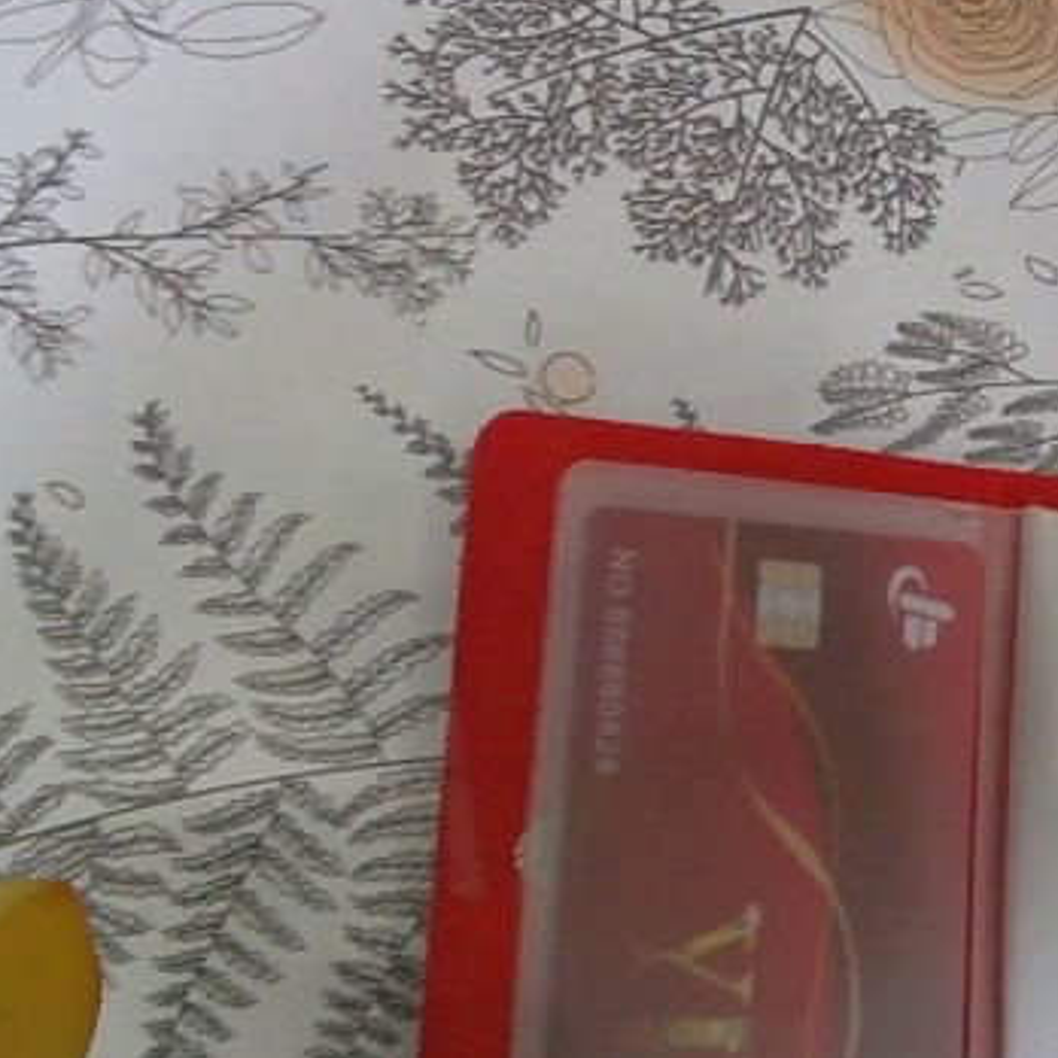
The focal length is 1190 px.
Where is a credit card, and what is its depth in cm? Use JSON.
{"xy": [758, 980], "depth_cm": 14.3}
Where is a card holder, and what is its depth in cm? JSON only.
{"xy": [867, 767], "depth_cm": 15.0}
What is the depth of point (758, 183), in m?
0.172
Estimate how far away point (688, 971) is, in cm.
14.2
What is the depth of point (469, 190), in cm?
16.8
